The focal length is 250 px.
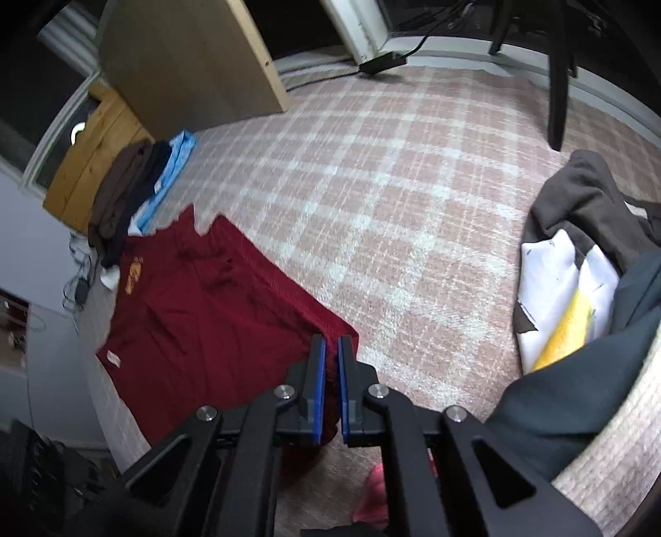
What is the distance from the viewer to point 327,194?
198 millimetres

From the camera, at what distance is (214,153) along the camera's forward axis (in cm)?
32.7

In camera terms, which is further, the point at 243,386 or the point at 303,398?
the point at 243,386

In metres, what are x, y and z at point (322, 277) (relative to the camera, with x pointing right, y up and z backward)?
(-0.006, -0.001, -0.174)

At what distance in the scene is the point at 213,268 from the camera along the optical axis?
0.212 meters

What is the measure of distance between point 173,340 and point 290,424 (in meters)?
0.195

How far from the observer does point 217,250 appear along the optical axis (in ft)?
0.727

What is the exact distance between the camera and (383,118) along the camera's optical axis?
0.207 meters

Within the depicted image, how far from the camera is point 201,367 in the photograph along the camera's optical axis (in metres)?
0.177

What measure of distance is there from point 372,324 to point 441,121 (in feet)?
0.600

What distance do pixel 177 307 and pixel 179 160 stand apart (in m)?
0.303

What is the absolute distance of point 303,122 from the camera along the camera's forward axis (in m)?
0.256

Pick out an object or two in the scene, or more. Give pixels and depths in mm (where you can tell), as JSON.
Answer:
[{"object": "wooden board", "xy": [186, 62]}, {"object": "red garment", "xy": [198, 313], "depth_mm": 198}]

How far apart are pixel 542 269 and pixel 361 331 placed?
0.114 m

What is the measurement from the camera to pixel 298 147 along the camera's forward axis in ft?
0.786

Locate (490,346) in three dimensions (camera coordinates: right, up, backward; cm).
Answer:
(8.7, -3.9, -11.6)

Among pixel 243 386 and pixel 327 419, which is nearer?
pixel 327 419

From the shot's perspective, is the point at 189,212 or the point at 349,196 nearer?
the point at 349,196
